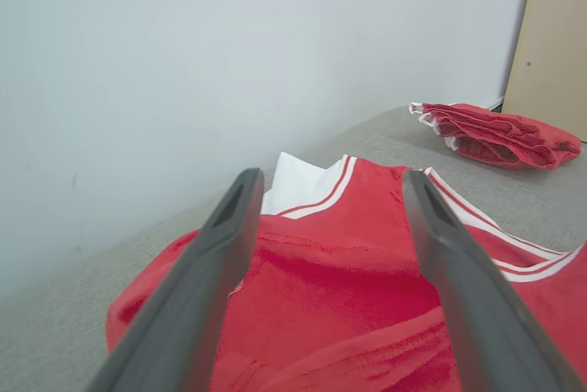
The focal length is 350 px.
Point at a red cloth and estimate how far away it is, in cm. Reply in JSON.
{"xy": [506, 141], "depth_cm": 36.0}
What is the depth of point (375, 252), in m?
0.222
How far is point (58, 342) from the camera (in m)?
0.207
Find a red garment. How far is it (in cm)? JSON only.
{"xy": [315, 328], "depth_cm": 21.3}
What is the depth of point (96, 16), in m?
0.369
